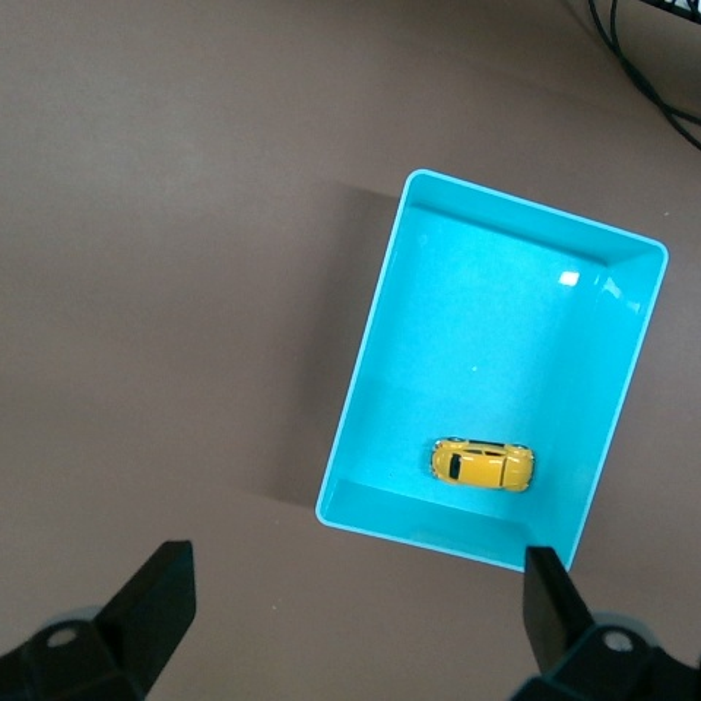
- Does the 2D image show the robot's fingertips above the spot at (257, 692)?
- Yes.
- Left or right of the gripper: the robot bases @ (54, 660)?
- Left.
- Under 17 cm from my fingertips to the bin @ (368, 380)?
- No.
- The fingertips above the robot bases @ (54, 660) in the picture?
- Yes.
